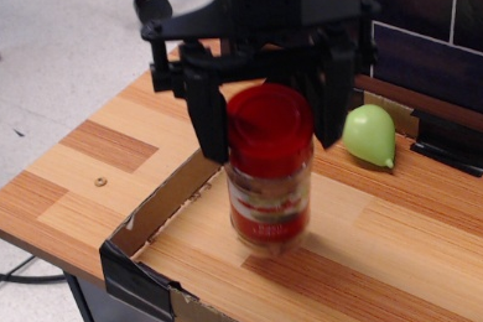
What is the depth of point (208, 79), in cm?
32.3
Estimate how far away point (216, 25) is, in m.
0.321
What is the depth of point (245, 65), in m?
0.334
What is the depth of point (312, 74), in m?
0.362
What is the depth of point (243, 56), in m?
0.338
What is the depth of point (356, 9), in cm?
33.3
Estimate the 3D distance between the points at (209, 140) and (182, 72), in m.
0.036
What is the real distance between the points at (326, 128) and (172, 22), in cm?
8.4
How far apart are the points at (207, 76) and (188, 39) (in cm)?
1.8
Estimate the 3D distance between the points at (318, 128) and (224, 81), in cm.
5.6
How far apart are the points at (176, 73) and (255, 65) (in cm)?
3.5
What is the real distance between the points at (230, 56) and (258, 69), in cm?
1.4
